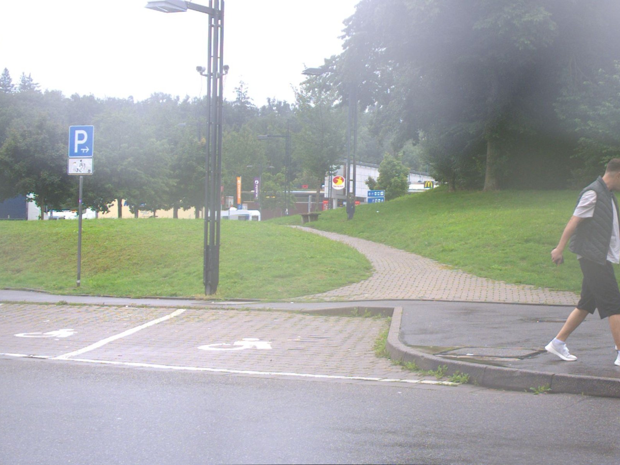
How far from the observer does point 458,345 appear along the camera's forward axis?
46.5ft

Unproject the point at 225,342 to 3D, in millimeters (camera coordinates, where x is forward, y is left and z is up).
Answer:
(16306, 1033, -1343)

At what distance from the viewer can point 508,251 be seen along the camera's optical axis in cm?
2830

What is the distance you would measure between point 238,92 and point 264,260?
4.24 metres

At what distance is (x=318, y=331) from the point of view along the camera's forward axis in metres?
17.3

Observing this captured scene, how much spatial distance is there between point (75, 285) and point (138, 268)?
2236 millimetres

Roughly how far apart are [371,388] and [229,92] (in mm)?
12089

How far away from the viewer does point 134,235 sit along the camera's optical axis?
98.4ft

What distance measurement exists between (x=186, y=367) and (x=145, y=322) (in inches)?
208

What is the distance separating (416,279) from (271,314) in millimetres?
5188

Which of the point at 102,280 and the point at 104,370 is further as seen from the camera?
the point at 102,280

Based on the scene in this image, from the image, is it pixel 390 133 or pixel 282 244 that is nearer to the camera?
pixel 282 244

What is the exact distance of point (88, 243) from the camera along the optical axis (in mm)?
29868

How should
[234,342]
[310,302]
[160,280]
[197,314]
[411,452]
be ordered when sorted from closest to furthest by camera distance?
1. [411,452]
2. [234,342]
3. [197,314]
4. [310,302]
5. [160,280]

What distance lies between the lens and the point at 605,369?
1191 cm

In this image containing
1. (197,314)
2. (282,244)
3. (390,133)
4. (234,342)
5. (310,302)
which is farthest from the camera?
(390,133)

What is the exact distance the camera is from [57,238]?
101 ft

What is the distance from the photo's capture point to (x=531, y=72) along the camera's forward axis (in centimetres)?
4989

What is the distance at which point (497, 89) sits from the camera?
48.4 meters

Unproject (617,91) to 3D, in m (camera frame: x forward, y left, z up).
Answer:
(41.60, -9.65, 4.41)

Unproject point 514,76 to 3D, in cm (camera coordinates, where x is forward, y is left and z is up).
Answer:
(4650, -718, 545)

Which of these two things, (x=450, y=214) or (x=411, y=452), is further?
(x=450, y=214)

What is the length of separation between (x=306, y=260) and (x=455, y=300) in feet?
20.5
